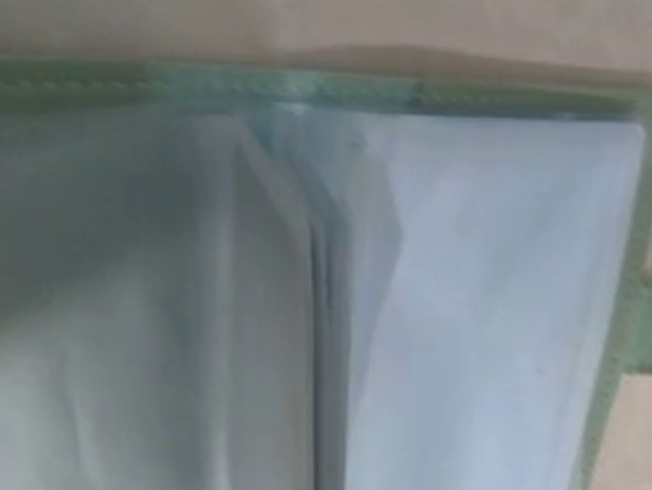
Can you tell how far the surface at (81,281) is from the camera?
13.8 cm
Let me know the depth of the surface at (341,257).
14.9 cm
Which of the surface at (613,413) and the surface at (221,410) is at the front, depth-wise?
The surface at (221,410)
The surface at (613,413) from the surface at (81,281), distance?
12.2 cm
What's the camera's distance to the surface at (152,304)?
14.3 cm
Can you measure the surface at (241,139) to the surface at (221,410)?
4.7 cm
